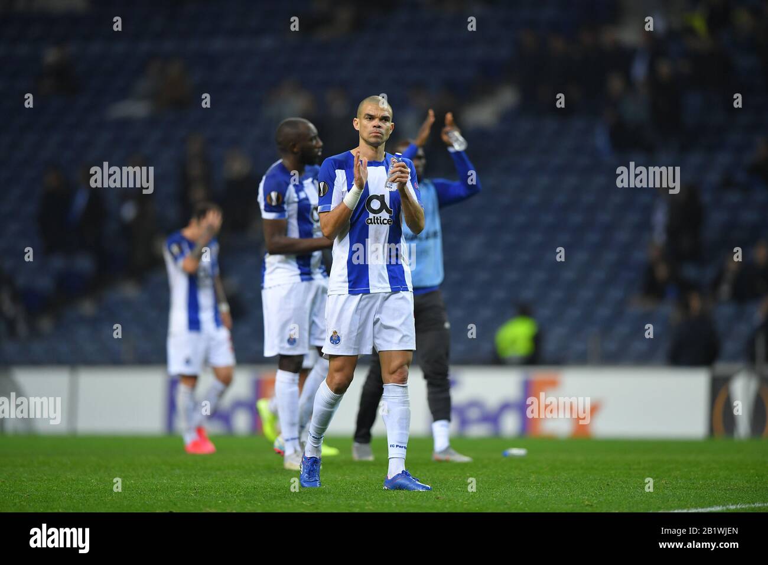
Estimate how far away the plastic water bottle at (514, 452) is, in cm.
971.1
